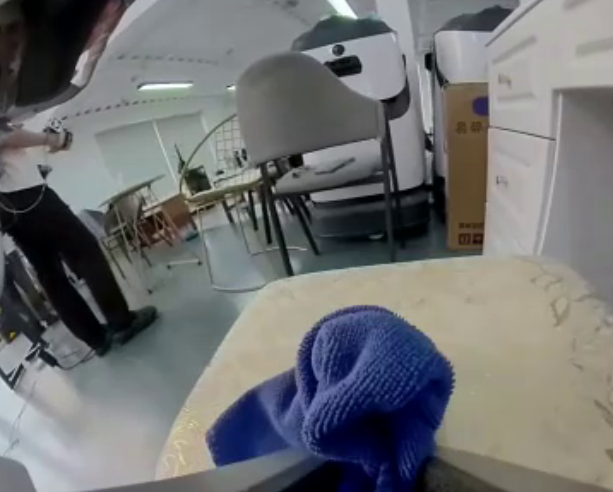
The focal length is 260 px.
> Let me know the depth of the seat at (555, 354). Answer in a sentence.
Seen from the camera, the seat at (555, 354) lies at a depth of 9.7 centimeters.
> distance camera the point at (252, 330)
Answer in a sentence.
The camera sees the point at (252, 330) at a depth of 21.9 centimeters.
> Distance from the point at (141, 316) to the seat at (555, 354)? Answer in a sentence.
The distance separating the seat at (555, 354) and the point at (141, 316) is roughly 166.1 centimeters.
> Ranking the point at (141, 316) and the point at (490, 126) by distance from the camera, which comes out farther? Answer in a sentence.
Of the point at (141, 316) and the point at (490, 126), the camera is farther from the point at (141, 316).
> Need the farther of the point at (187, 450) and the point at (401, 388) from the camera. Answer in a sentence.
Between the point at (187, 450) and the point at (401, 388), the greater distance from the camera belongs to the point at (187, 450).
